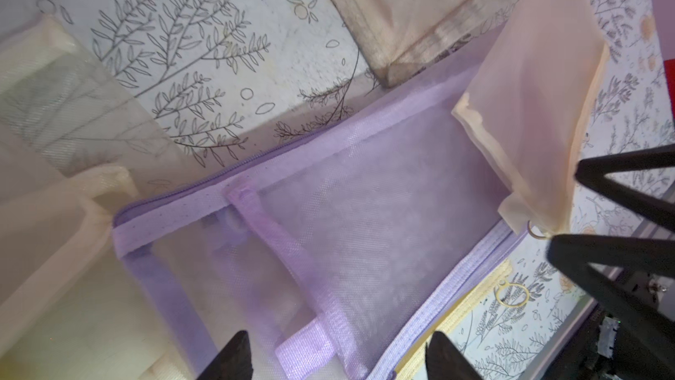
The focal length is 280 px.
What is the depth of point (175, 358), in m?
0.134
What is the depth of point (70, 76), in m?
0.117
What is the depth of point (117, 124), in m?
0.124
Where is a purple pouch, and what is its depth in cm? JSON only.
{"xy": [329, 244], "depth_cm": 16.1}
